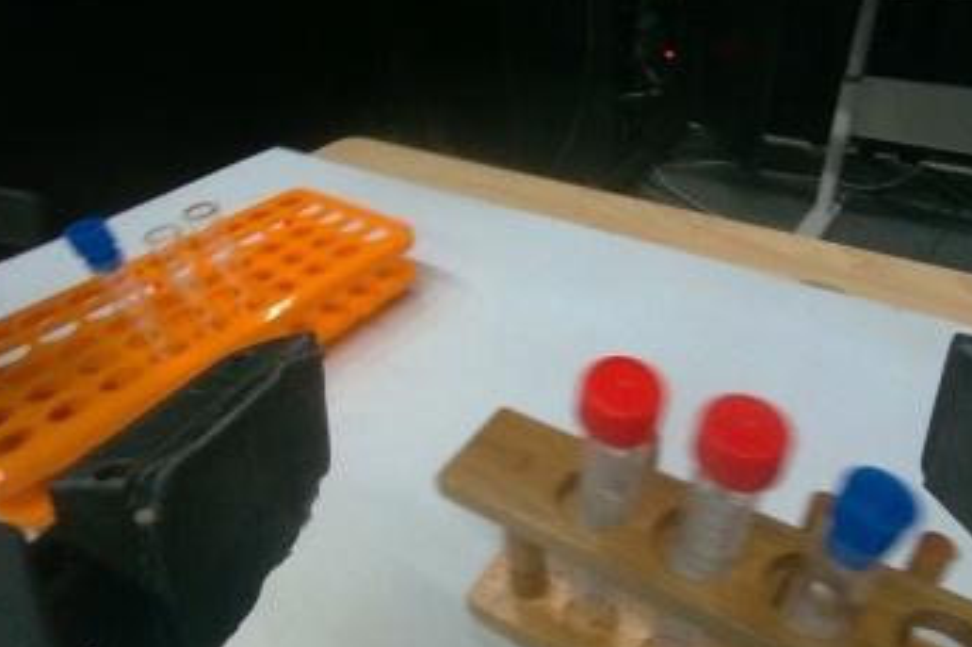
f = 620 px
[request] Horizontal position check: is the orange rack near x=66, y=371 right or left of the blue cap near x=877, y=504 in the image?
[1] right
[2] left
[reply] [2]
[request] To place the orange rack near x=66, y=371 at the wooden stand near x=510, y=473, which direction across the image would it travel, left or right?
[1] left
[2] right
[reply] [2]
[request] On the screen, to get to the blue cap near x=877, y=504, which vertical direction does the orange rack near x=66, y=371 need to take?
[1] up
[2] down
[reply] [2]
[request] In the wrist camera image, which vertical direction is the wooden stand near x=510, y=473 from the orange rack near x=66, y=371? Pick down or up.
[1] up
[2] down
[reply] [2]
[request] does moving the blue cap near x=877, y=504 to the orange rack near x=66, y=371 mean bringing it closer to the camera or farther from the camera?
[1] farther
[2] closer
[reply] [1]
[request] When the orange rack near x=66, y=371 is the comparison point, does the wooden stand near x=510, y=473 sit closer to the camera or farther from it?
[1] closer
[2] farther
[reply] [1]
